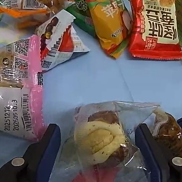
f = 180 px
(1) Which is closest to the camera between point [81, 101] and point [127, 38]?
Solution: point [81, 101]
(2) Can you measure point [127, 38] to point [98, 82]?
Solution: 7.2 centimetres
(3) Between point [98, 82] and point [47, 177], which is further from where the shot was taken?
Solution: point [98, 82]
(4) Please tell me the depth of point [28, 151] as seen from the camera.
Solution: 8.6 centimetres
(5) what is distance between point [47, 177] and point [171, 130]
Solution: 9.0 centimetres
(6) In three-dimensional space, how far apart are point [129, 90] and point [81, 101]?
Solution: 5.1 centimetres
